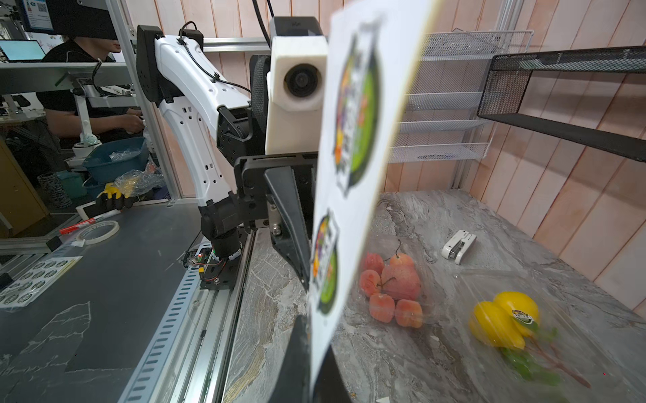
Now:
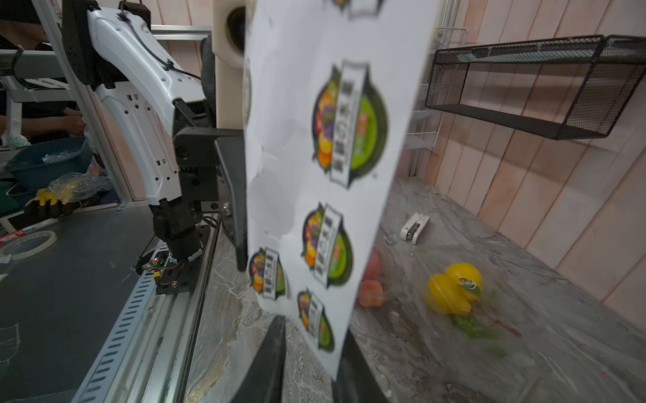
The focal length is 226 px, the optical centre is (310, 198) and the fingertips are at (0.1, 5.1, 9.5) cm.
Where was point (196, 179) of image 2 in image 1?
[253, 202]
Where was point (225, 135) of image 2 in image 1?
[276, 166]
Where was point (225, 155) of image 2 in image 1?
[276, 185]
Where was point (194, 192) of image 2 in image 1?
[251, 213]
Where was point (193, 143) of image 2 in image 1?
[255, 175]
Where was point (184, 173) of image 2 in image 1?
[244, 198]
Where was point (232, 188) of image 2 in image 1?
[290, 220]
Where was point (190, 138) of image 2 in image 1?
[254, 171]
